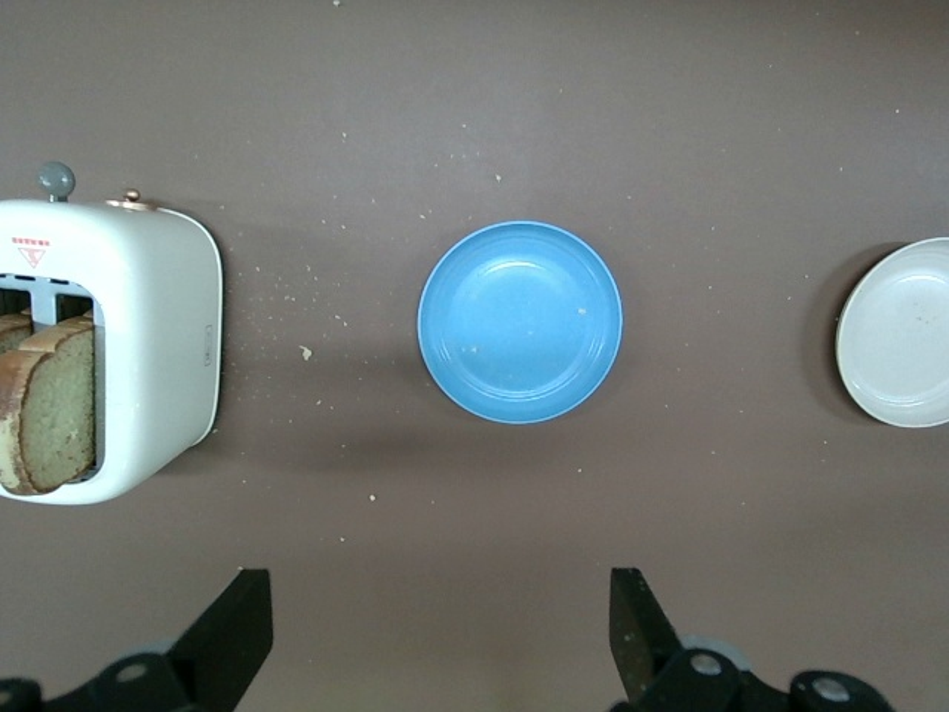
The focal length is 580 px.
(1) Robot, is the slice at (48, 389) under 24 inches from your finger tips?
Solution: Yes.
(2) How much more must the gripper move forward for its fingers to be level with the blue plate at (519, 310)?
Solution: Roughly 16.4 inches.
(3) What's the remaining forward stroke to the white toaster?
Solution: Roughly 9.8 inches.
(4) What lateral offset do the fingertips have to make up to be aligned with the white toaster?
Solution: Left 9.2 inches.
(5) On which side, left or right, of the fingers is the blue plate?
Solution: Right.
